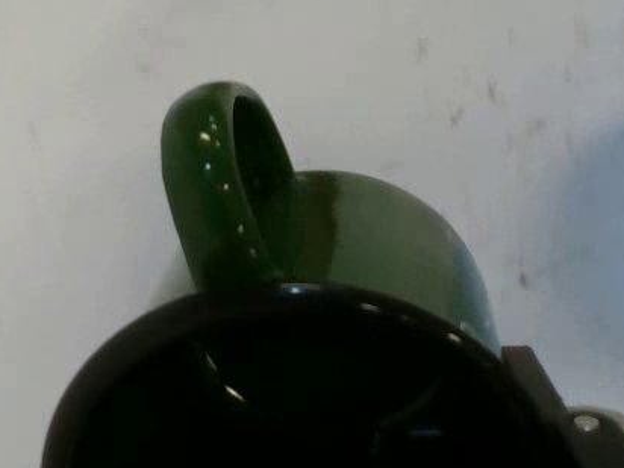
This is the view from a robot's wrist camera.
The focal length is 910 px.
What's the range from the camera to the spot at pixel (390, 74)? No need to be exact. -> 36 cm
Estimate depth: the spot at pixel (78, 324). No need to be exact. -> 38 cm
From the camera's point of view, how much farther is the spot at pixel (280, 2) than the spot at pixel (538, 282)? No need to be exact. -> 7 cm
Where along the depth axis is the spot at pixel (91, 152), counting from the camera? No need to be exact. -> 40 cm
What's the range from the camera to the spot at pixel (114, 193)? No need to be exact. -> 39 cm
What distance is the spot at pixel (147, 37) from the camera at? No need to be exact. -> 41 cm
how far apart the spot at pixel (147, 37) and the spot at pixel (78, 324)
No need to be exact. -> 13 cm
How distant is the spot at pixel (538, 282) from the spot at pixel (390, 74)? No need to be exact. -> 10 cm
